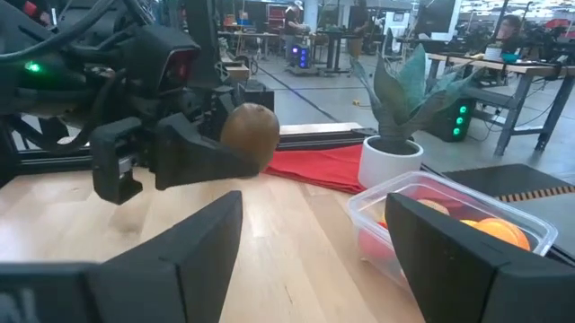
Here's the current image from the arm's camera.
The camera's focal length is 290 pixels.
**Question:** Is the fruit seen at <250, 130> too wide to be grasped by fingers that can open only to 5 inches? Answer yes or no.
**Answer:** No.

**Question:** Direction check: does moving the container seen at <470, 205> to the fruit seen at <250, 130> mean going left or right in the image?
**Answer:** left

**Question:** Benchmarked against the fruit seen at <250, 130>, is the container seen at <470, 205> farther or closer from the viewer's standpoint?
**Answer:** farther

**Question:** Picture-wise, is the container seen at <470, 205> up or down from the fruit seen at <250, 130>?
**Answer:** down

